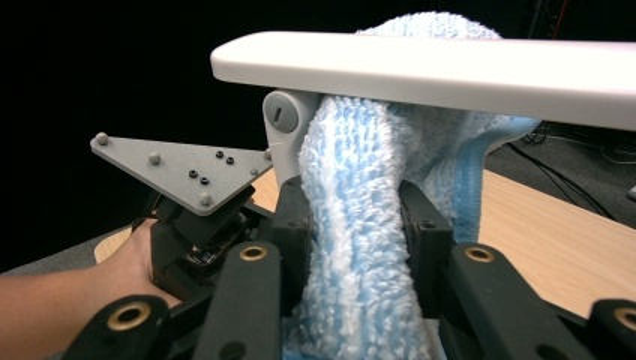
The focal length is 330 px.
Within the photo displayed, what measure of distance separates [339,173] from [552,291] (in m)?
0.41

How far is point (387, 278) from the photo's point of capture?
0.07 metres

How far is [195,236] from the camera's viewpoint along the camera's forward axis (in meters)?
0.18

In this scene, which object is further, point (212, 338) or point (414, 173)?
point (414, 173)

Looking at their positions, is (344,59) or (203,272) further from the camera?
(203,272)

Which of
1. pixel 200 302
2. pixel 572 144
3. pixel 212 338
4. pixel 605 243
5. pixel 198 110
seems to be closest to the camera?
pixel 212 338

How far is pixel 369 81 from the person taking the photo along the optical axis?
0.09 meters

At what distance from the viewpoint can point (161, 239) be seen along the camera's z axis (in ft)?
0.60

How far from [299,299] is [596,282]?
0.45 m

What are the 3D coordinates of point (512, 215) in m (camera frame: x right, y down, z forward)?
(0.288, 0.053, 0.479)

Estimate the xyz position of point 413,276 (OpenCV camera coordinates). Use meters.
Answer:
(0.022, 0.022, 0.075)

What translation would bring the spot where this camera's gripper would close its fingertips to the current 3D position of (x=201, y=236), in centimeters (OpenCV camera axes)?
(-7.4, 2.5, 7.1)

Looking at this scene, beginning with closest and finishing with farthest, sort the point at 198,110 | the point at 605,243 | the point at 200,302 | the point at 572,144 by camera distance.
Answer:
1. the point at 200,302
2. the point at 605,243
3. the point at 198,110
4. the point at 572,144

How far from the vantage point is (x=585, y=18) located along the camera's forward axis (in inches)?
63.62

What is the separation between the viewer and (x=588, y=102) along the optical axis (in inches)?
3.18

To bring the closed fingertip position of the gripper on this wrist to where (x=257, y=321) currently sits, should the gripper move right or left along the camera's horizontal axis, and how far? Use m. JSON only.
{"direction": "left", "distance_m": 0.018}

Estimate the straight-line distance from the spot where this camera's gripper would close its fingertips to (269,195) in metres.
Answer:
0.46

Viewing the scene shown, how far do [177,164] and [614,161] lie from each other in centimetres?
214.6

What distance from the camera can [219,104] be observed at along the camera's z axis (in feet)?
4.08

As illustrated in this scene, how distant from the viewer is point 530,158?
1.71 meters

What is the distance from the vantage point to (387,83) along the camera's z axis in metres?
0.08

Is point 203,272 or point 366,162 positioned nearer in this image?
point 366,162

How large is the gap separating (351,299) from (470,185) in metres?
0.06

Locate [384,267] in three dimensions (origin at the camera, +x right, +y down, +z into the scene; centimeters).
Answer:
(1.5, 2.0, 7.3)

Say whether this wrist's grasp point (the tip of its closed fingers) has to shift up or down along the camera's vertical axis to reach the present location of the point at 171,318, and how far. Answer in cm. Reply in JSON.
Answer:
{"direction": "down", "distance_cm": 2.0}

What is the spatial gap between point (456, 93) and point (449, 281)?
4.3 centimetres
